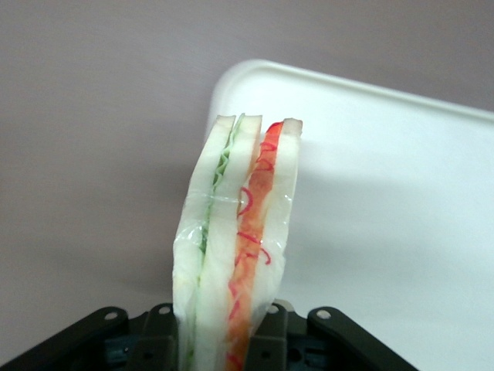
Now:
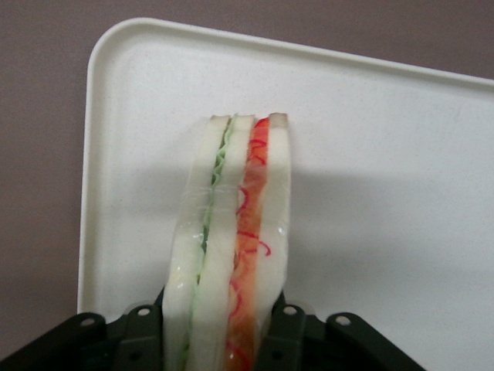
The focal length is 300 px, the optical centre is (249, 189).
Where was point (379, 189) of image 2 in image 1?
[430, 204]
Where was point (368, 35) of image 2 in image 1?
[434, 80]
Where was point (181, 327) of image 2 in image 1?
moved
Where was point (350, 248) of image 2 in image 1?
[401, 250]
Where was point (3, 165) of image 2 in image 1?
[135, 165]
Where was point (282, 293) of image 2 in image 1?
on the gripper
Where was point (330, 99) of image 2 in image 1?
[398, 130]
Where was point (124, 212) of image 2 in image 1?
hidden
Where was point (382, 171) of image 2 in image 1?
[434, 190]
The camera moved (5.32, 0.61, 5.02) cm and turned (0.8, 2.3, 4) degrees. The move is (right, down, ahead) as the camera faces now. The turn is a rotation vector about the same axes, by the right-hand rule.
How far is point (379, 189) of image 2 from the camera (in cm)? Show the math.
Same point in image 1: (430, 204)
Lens distortion: small
Corrected for the turn = (430, 204) rotated by (-0.8, -2.3, -4) degrees = (415, 196)
Disparity in x = 415 − 379 = 36 px
Pixels from centre = 415 − 249 = 166 px
Depth = (focal length × move right − pixels from centre × move ahead) / disparity = (300 × 5.32 − 166 × 5.02) / 36 = (1596 − 833.32) / 36 = 762.68 / 36 = 21.2 cm
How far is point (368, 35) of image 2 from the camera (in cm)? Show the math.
Same point in image 1: (434, 80)
Lens distortion: small
Corrected for the turn = (434, 80) rotated by (-0.8, -2.3, -4) degrees = (409, 75)
Disparity in x = 409 − 368 = 41 px
Pixels from centre = 409 − 249 = 160 px
Depth = (focal length × move right − pixels from centre × move ahead) / disparity = (300 × 5.32 − 160 × 5.02) / 41 = (1596 − 803.2) / 41 = 792.8 / 41 = 19.3 cm
